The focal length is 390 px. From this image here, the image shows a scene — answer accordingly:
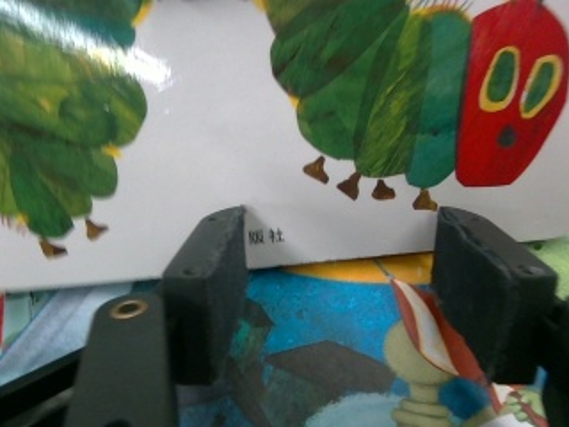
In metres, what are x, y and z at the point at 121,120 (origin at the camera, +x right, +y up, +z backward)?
(-0.040, 0.023, -0.098)

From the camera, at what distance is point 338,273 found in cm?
11.1

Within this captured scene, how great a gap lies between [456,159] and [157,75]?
74 mm

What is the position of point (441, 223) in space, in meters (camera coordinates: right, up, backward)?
(0.035, -0.002, -0.084)

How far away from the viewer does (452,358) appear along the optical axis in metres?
0.09

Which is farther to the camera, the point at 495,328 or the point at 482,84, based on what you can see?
the point at 482,84

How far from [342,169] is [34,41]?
7.7 cm

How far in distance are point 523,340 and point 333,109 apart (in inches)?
2.29

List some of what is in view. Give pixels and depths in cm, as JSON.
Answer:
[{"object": "caterpillar book", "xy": [226, 134], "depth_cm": 8.8}]

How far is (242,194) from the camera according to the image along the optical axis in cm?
9.1

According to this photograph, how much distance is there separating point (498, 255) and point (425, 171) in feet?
0.10

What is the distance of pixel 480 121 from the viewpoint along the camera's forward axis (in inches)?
3.75

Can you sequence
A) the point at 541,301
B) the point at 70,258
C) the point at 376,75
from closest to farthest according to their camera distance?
the point at 541,301
the point at 376,75
the point at 70,258

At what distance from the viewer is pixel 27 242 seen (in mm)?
108

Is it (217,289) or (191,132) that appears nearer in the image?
(217,289)

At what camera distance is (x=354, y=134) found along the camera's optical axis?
0.09m

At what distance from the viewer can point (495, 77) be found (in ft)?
0.30

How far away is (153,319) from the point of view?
0.06 metres
